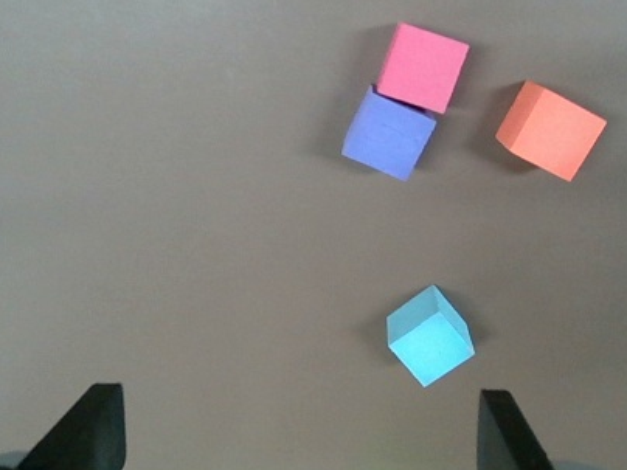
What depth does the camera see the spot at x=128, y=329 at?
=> approx. 668 mm
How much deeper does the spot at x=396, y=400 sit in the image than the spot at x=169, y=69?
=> approx. 111 mm
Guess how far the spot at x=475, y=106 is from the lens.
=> approx. 552 mm
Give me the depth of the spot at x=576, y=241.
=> approx. 591 mm
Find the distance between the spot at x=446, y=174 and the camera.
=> approx. 577 mm
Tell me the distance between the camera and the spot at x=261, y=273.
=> approx. 631 mm
